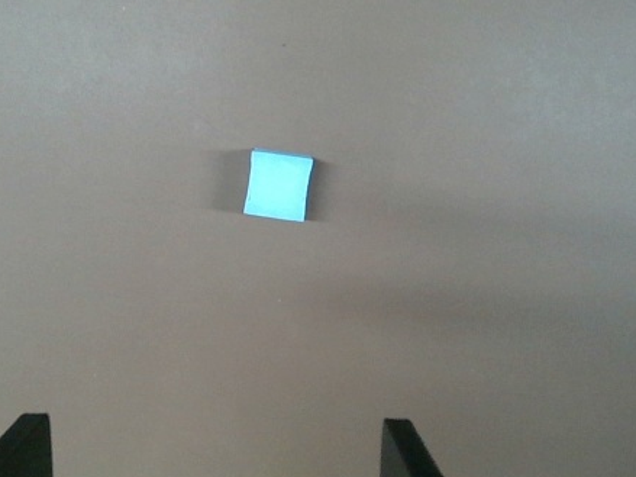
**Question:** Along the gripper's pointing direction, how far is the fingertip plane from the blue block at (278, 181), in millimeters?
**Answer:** 427 mm.

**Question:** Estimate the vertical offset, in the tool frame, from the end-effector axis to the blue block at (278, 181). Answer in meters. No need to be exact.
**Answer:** Up 0.08 m.

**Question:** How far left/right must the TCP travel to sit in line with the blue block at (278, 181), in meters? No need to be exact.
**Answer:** Right 0.04 m.

